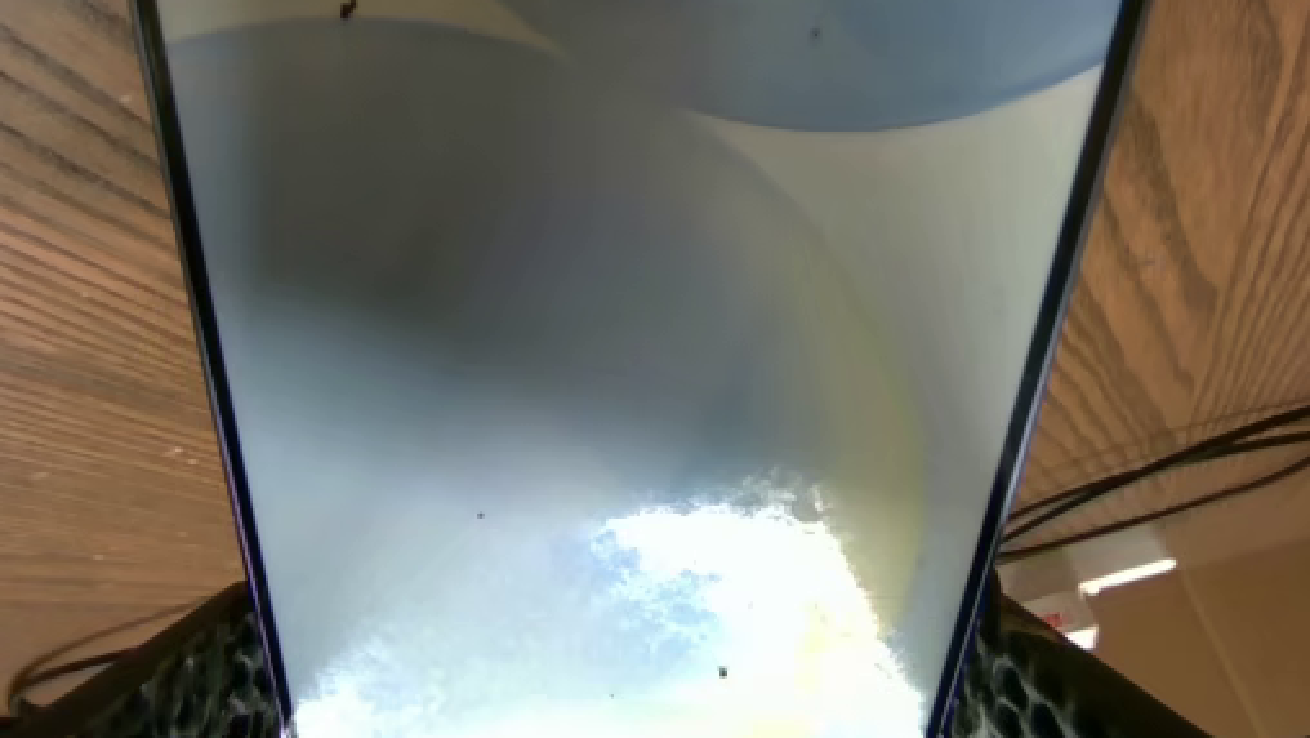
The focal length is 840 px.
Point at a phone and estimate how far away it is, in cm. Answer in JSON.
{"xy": [638, 135], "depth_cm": 6.6}
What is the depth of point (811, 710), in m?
0.090
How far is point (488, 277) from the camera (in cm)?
7.1
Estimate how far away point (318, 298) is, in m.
0.071
